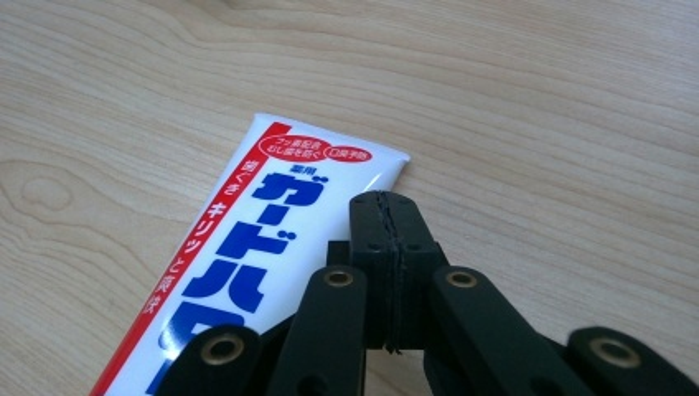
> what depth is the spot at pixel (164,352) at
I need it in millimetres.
About 89 millimetres from the camera.
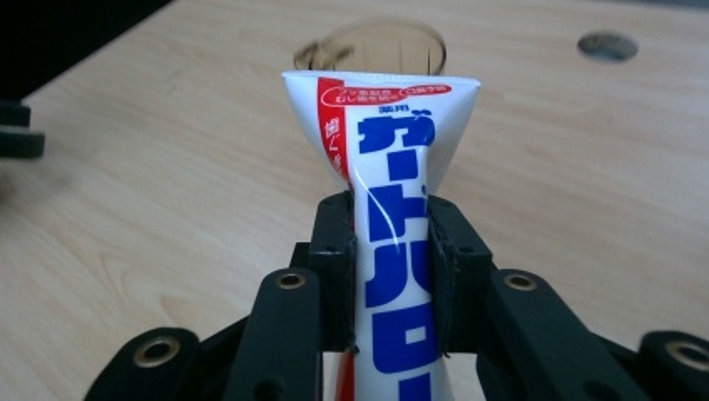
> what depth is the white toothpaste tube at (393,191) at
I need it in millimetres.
About 90 millimetres from the camera.
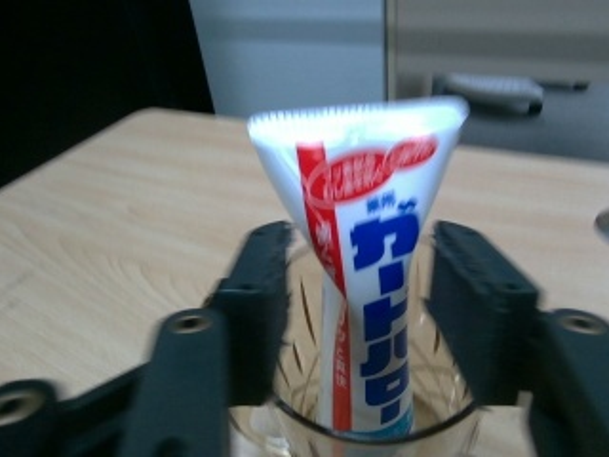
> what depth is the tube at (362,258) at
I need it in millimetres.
About 88 millimetres from the camera.
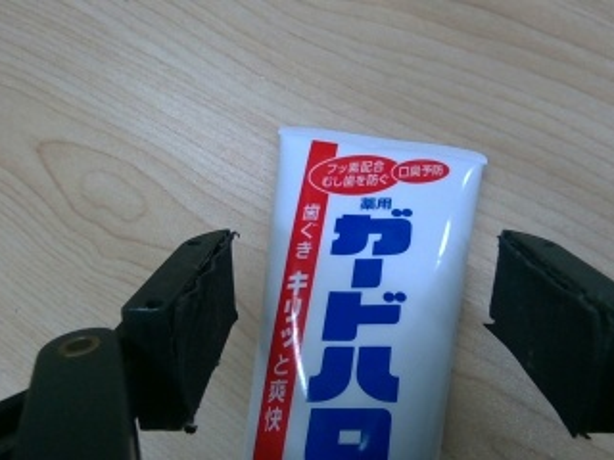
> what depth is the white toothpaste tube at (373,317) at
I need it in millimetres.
About 101 millimetres from the camera.
